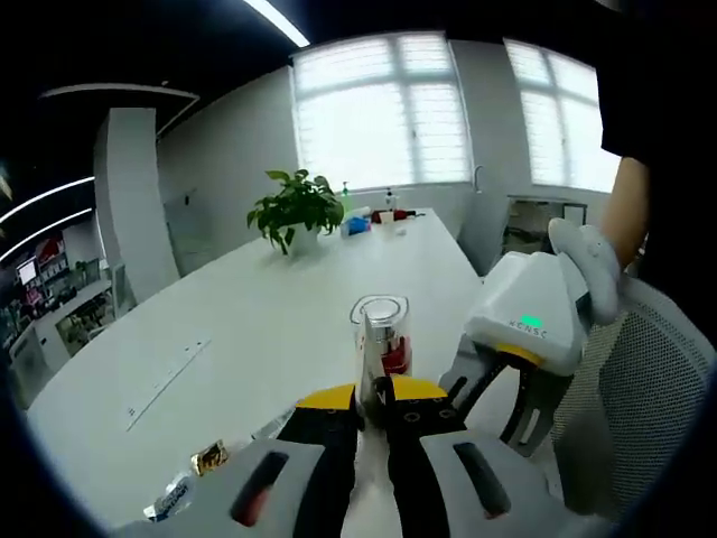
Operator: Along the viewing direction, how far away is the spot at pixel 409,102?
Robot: 1.94 m or so.
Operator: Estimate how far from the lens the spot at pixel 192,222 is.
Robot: Estimated at 2.76 m.
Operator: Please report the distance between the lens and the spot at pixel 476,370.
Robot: 0.14 m or so.
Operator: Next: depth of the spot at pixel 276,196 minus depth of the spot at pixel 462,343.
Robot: Approximately 0.69 m.
